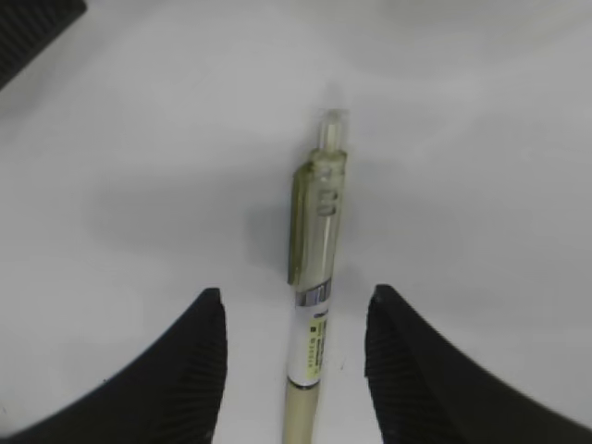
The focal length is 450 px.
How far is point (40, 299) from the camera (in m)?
0.17
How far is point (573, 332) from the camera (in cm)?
14.9
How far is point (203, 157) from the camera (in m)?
0.14
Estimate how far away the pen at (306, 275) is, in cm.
14.7
